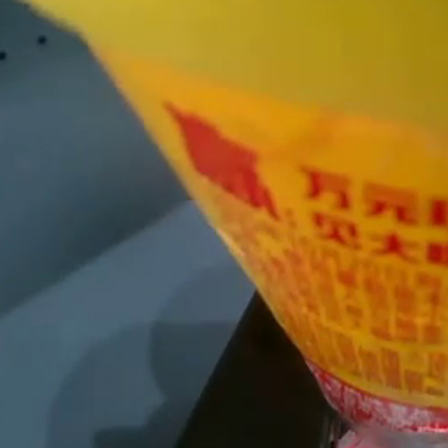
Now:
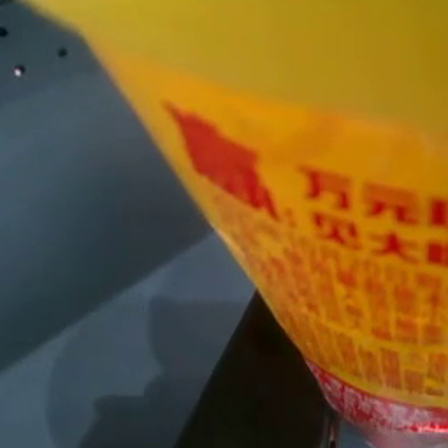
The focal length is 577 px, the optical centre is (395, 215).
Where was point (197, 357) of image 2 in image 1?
[172, 317]
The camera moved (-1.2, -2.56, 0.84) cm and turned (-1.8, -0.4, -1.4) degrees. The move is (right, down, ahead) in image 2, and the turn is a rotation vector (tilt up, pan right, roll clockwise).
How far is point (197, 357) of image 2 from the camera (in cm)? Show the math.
Same point in image 1: (172, 317)
Lens distortion: small
Without the rotation = (172, 317) rotated by (1.8, 0.4, 1.4) degrees = (176, 293)
Shift in y = 293 − 357 = -64 px
Pixels from centre = 293 − 215 = 78 px
Depth = (focal length × move down − pixels from centre × move ahead) / shift = (577 × (-2.56) − 78 × 0.84) / (-64) = (-1477.12 − 65.52) / (-64) = -1542.64 / (-64) = 24.1 cm
